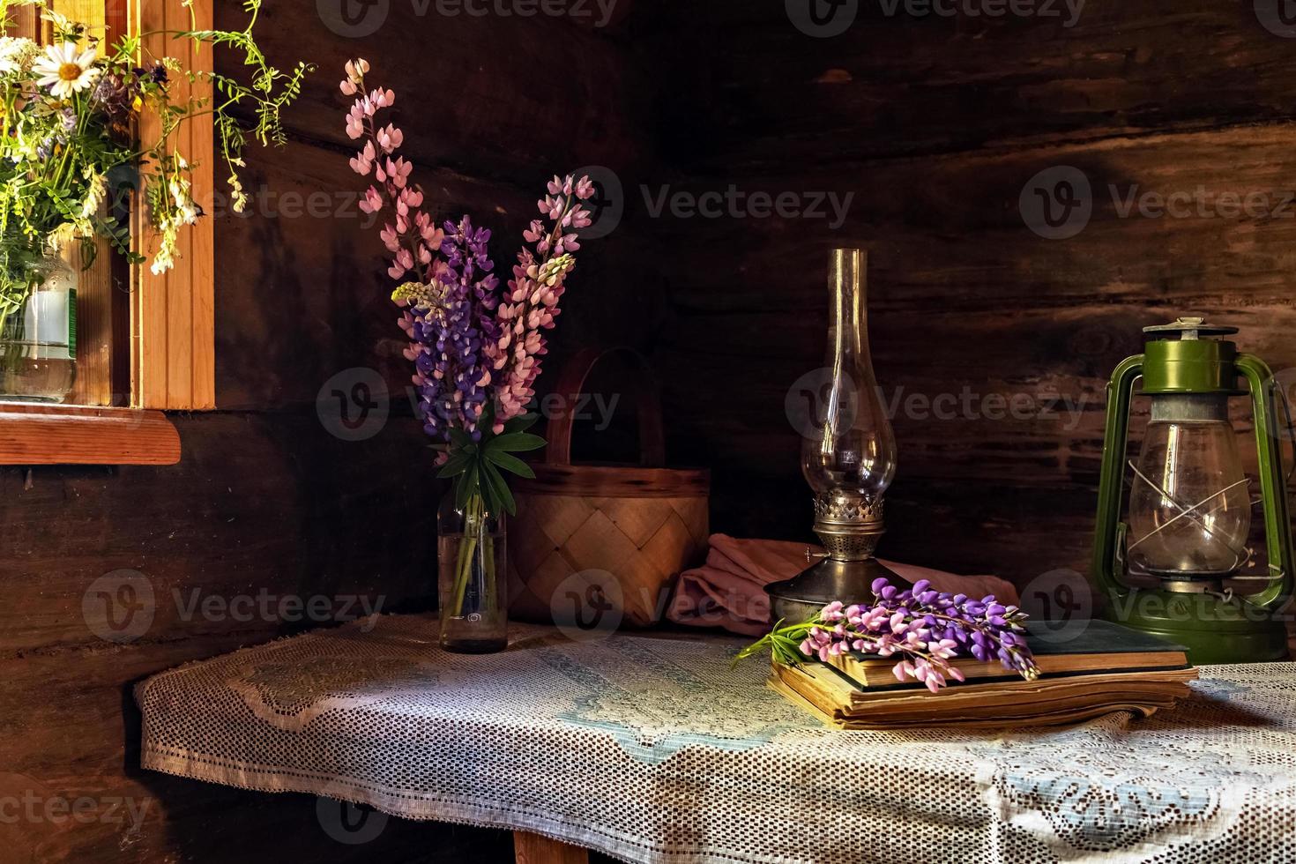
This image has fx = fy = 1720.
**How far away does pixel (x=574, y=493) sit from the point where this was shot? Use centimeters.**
Pixel (x=574, y=493) has a depth from the camera of 168.8cm.

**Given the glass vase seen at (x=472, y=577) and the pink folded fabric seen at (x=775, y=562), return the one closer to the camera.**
Between the glass vase seen at (x=472, y=577) and the pink folded fabric seen at (x=775, y=562), the one more in the foreground is the glass vase.

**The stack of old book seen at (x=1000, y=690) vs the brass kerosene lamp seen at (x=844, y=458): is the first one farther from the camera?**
No.

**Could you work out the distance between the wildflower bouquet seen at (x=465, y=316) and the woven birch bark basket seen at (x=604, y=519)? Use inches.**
As the crow flies, the wildflower bouquet seen at (x=465, y=316) to the woven birch bark basket seen at (x=604, y=519) is 10.5in.

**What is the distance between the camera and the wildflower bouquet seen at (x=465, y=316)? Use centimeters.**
Measured from the camera, the wildflower bouquet seen at (x=465, y=316) is 154.0cm away.

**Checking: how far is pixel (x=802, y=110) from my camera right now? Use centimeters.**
Pixel (x=802, y=110) appears at a camera distance of 205.5cm.

